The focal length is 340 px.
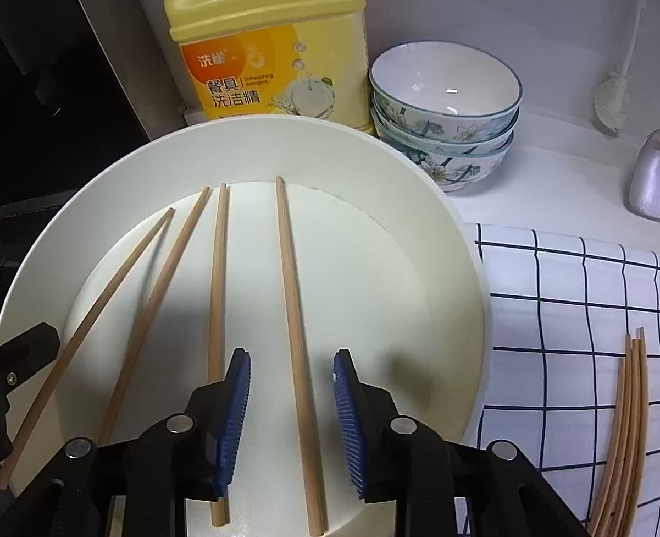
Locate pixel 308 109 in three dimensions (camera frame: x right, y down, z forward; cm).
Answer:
(-1.4, -12.1, 23.6)

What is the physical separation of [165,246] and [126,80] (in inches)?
6.36

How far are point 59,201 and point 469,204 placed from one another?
47.6 centimetres

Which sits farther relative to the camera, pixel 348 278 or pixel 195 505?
pixel 348 278

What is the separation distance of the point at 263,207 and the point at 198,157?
6.6cm

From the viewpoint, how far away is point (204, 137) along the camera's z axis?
22.8 cm

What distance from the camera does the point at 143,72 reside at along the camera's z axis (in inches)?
9.76

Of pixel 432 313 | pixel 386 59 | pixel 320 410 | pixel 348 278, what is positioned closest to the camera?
pixel 320 410

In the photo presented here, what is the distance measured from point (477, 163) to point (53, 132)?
16.06 inches

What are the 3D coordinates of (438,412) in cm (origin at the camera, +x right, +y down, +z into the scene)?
(5.2, 6.5, 14.1)

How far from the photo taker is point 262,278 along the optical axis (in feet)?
0.693

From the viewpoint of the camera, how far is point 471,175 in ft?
0.765

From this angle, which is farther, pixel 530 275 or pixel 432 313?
pixel 530 275

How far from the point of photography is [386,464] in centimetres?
7.1

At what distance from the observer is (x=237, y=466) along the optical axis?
0.149 m

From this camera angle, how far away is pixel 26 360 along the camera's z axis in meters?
0.092

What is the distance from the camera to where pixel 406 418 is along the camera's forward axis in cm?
8.1

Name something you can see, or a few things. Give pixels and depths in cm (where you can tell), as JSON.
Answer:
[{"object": "big white dish", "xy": [464, 293], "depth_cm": 14.6}, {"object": "checked cloth", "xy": [591, 293]}]
